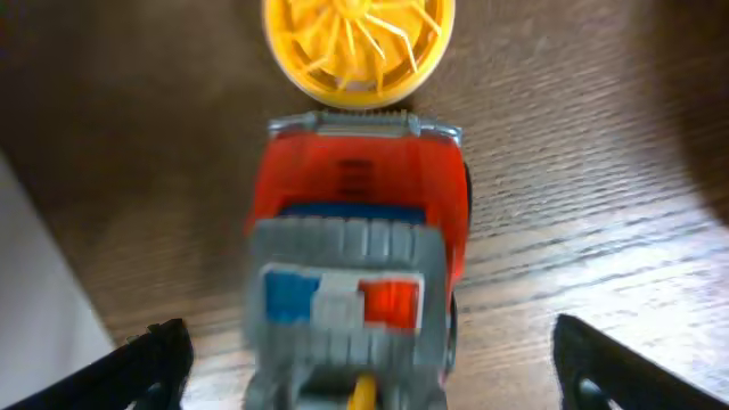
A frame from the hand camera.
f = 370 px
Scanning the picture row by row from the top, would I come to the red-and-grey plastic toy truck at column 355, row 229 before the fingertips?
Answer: Yes
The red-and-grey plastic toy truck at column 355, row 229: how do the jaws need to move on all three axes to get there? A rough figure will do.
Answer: Left: 0 cm, up: 4 cm, back: 1 cm
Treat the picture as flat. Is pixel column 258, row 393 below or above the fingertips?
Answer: Below
